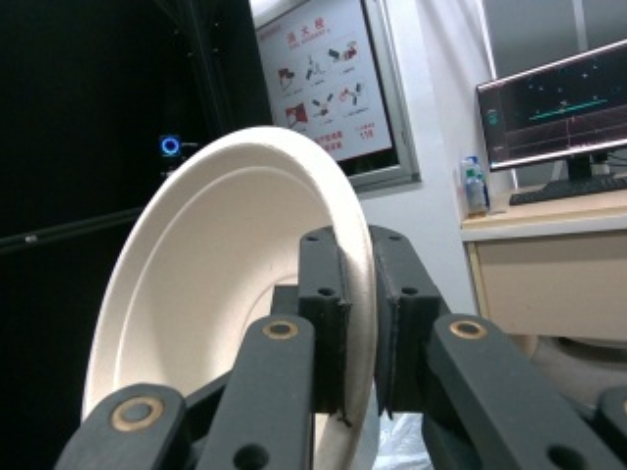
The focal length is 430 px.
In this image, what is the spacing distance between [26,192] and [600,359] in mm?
2147

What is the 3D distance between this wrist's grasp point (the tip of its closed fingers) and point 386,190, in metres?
1.499

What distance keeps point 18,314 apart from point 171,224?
1.213 m

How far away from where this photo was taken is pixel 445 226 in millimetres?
1482

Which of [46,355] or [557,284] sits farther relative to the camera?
[557,284]

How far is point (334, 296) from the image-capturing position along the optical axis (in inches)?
3.07

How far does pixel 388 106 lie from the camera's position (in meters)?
1.466

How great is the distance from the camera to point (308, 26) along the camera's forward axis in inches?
61.41

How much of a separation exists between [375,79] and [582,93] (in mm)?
728

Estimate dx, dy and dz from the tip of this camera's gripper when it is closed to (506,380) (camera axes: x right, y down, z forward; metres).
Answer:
(0.017, 0.013, -0.055)

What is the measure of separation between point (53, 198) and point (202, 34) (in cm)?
77.1

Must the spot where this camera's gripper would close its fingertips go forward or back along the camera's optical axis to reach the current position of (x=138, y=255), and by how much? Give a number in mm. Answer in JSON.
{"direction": "forward", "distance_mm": 87}

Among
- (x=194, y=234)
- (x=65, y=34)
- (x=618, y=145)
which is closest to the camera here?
(x=194, y=234)

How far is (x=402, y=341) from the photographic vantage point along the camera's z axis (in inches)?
3.09

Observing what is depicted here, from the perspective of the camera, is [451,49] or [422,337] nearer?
[422,337]

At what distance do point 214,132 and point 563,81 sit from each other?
1.266 meters

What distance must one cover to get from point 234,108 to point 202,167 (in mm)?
1481

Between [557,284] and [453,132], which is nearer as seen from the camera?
[557,284]

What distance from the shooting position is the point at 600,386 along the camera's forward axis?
1.578 metres

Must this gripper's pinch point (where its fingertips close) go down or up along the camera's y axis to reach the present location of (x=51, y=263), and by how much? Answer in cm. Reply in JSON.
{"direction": "down", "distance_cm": 7.5}

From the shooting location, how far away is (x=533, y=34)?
71.33 inches

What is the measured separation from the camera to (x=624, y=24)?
64.38 inches

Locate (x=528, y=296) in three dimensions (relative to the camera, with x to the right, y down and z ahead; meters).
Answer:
(0.713, 0.205, 1.407)

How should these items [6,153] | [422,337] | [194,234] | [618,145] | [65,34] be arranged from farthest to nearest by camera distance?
[618,145], [65,34], [6,153], [194,234], [422,337]

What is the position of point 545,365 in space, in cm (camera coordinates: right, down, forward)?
(98.5, 55.3, 179.3)

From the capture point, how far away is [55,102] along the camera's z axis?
1.239 meters

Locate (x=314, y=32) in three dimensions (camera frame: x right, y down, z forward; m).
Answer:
(0.004, -0.742, 1.552)
